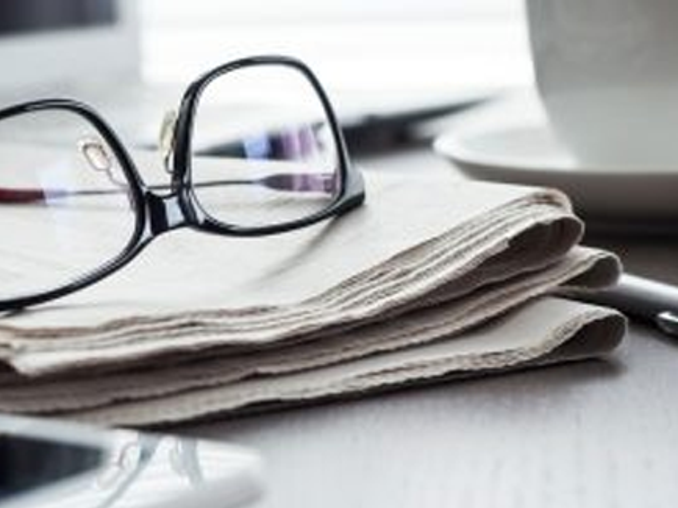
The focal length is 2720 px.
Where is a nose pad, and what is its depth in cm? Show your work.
Pixel: (167, 141)
Edge pixels: (167, 172), (169, 110)
Span in pixels = sqrt((169 - 167)^2 + (172 - 110)^2) = 62 px
Actual span ≈ 1.7 cm
Distance = focal length * actual span / span in pixels = 2720 * 1.7 / 62 = 74.6 cm
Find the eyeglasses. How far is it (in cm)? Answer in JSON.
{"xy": [97, 197], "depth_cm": 73.9}
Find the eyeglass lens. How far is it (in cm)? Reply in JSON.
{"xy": [36, 203], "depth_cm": 79.1}
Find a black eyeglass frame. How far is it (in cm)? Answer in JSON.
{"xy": [144, 200], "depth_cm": 72.1}
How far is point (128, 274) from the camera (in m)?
0.71
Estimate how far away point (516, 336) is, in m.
0.68
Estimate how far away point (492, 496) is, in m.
0.60
